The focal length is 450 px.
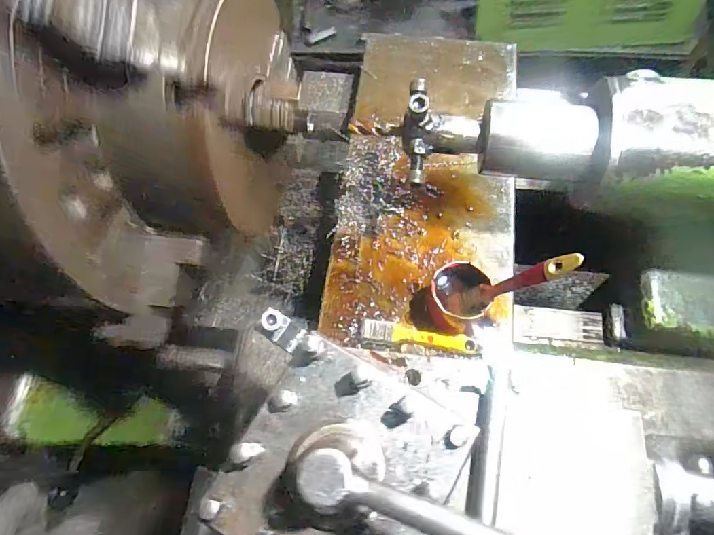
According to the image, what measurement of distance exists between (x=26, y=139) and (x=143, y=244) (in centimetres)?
13.1

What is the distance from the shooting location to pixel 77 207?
0.352 metres

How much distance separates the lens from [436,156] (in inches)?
22.44

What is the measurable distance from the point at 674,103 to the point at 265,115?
13.52 inches

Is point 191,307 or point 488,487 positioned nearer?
point 488,487

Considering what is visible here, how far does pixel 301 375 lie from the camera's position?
0.322 m

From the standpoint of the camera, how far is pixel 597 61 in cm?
139.1

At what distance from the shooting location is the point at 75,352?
693 mm

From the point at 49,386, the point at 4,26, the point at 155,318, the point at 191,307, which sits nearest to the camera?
the point at 4,26

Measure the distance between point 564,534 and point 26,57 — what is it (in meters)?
0.528

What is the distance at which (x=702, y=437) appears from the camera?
1.512 feet

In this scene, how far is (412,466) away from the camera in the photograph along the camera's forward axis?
0.969 ft

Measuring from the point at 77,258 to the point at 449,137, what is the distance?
317mm

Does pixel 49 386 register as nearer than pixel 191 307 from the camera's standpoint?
Yes

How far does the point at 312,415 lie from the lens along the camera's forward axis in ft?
1.024

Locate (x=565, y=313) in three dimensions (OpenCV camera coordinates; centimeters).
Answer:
(27.6, 6.1, 57.5)

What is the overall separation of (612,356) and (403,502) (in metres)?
0.400

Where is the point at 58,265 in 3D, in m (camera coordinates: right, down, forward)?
(-0.208, -0.001, 0.339)

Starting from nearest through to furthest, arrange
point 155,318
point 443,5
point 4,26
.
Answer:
point 4,26, point 155,318, point 443,5

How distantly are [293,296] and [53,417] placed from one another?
0.356 m

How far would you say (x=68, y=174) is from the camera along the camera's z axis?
0.340m

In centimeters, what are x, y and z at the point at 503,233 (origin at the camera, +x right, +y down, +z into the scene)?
(17.2, -3.9, 51.9)

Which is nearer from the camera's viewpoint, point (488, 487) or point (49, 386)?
point (488, 487)
